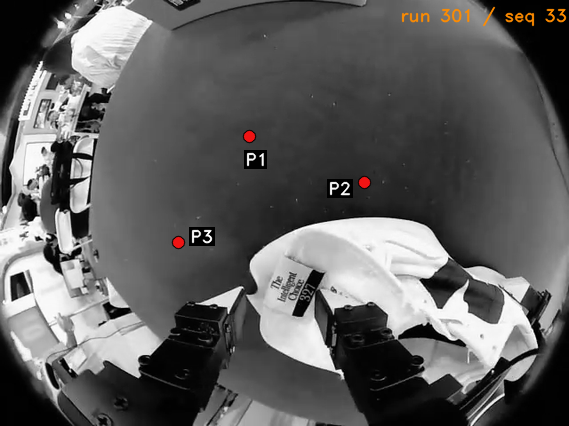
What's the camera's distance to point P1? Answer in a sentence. From the viewpoint of this photo, point P1 is 16.0 centimeters away.
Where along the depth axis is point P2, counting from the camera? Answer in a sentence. The estimated depth of point P2 from the camera is 13.7 centimeters.
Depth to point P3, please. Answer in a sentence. Seen from the camera, point P3 lies at a depth of 20.6 centimeters.
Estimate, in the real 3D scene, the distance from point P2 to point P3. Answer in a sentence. Point P2 and point P3 are 21.4 centimeters apart.
